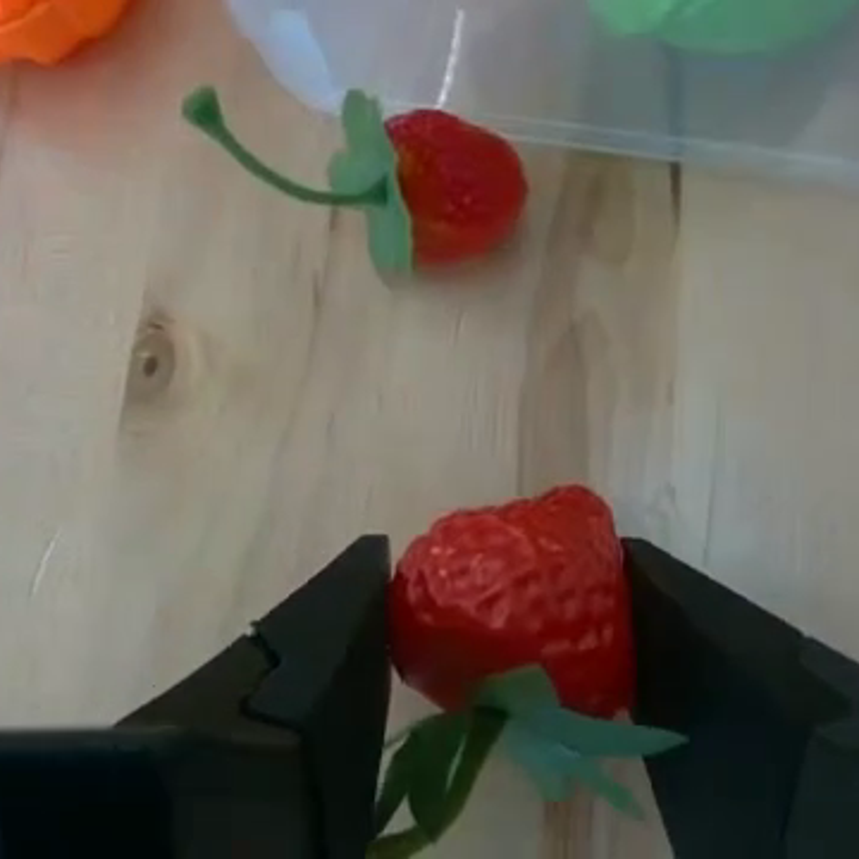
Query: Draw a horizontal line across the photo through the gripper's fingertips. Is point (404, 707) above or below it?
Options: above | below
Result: below
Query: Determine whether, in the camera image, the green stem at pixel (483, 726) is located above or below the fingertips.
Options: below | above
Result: below
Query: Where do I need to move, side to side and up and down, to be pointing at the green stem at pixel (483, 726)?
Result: 0.004 metres to the left and 0.008 metres down.
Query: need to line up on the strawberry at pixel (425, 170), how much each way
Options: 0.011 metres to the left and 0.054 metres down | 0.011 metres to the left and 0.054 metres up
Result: 0.011 metres to the left and 0.054 metres up
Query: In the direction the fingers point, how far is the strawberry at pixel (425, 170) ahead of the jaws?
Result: 0.022 metres.
